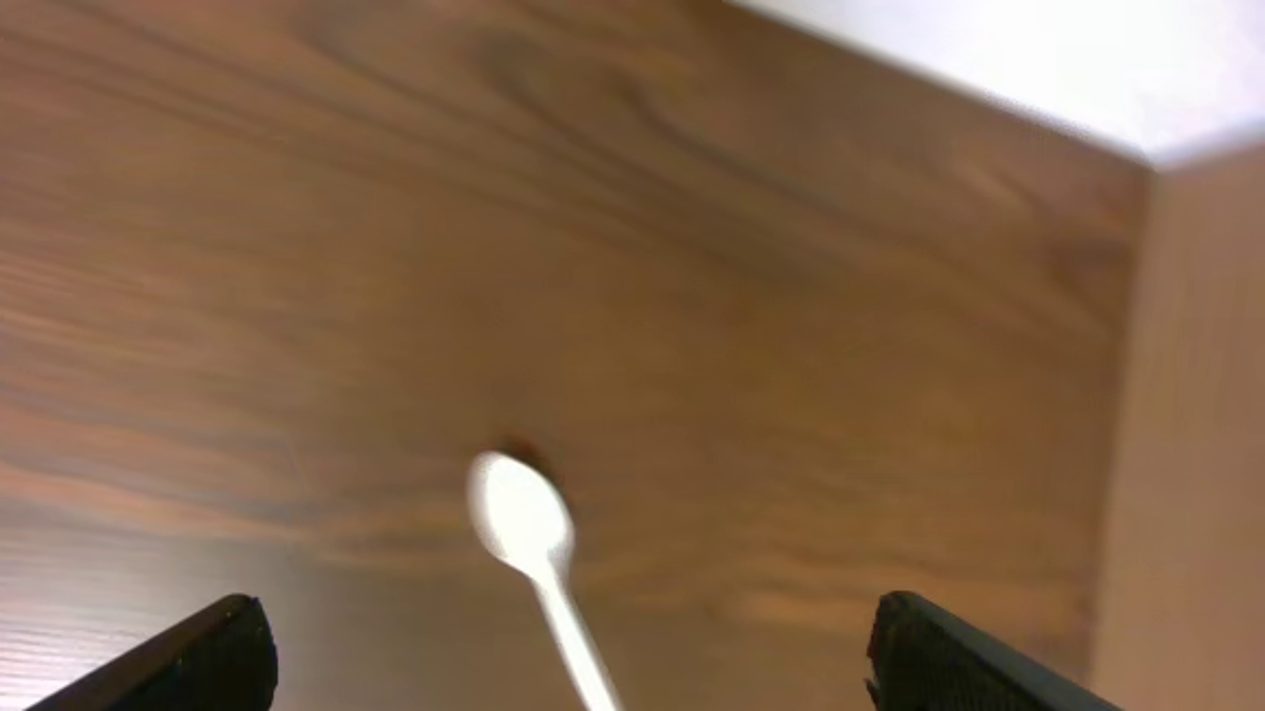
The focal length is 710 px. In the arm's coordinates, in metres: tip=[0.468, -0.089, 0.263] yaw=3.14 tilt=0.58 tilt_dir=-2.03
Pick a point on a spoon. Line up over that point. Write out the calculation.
Spoon: at (524, 523)
Spot straight below the gripper: (412, 503)
Gap right in the picture ≈ 0.056 m
Gap up in the picture ≈ -0.011 m
Picture right, in the arm's axes = (cos(yaw), sin(yaw)) = (cos(3.14), sin(3.14)) = (-1.000, 0.002)
Picture up, in the arm's axes = (-sin(yaw), cos(yaw)) = (-0.002, -1.000)
Move = gap right * picture right + gap up * picture up = 0.056 * (-1.000, 0.002) + (-0.011) * (-0.002, -1.000) = (-0.056, 0.011) m
Goal = tip + move = (0.468, -0.089) + (-0.056, 0.011) = (0.412, -0.078) m
Length of the move = sqrt((-0.056)^2 + 0.011^2) = 0.057 m
Lined up already (within 0.02 m)? 0.057 >= 0.02, so no
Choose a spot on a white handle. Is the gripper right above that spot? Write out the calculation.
White handle: at (561, 615)
Spot straight below the gripper: (412, 503)
Gap right in the picture ≈ 0.078 m
Gap up in the picture ≈ -0.060 m
Picture right, in the arm's axes = (cos(yaw), sin(yaw)) = (cos(3.14), sin(3.14)) = (-1.000, 0.002)
Picture up, in the arm's axes = (-sin(yaw), cos(yaw)) = (-0.002, -1.000)
Move = gap right * picture right + gap up * picture up = 0.078 * (-1.000, 0.002) + (-0.060) * (-0.002, -1.000) = (-0.078, 0.060) m
Goal = tip + move = (0.468, -0.089) + (-0.078, 0.060) = (0.390, -0.029) m
Length of the move = sqrt((-0.078)^2 + 0.060^2) = 0.098 m
Lined up (within 0.02 m)? 0.098 >= 0.02, so no
